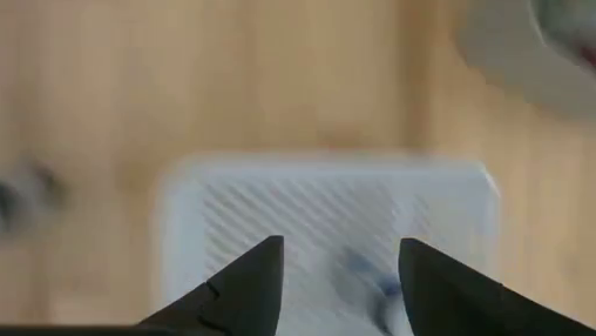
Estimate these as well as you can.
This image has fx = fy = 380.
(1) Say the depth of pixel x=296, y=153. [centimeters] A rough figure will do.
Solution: It's about 28 centimeters away.
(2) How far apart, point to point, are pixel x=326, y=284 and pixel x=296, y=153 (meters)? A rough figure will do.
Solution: I get 0.11 meters.
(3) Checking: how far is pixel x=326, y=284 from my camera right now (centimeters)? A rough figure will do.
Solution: The depth is 30 centimeters.
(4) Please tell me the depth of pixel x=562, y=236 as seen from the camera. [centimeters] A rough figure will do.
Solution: That's 36 centimeters.
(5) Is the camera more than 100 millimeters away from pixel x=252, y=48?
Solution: Yes.
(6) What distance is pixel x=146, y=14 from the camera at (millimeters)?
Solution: Estimated at 251 millimeters.
